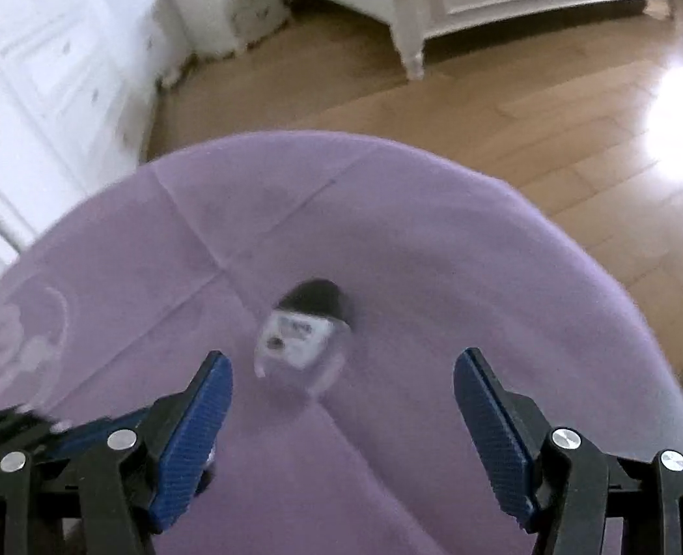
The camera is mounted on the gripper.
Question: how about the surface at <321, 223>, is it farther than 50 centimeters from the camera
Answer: no

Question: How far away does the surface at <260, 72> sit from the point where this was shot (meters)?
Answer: around 1.845 meters

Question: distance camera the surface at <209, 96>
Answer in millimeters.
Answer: around 1861 millimeters

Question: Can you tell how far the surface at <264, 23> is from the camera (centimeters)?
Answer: around 216.1 centimeters

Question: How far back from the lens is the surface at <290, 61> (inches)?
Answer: around 71.9 inches

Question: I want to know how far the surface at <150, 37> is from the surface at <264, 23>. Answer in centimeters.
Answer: around 72.9 centimeters

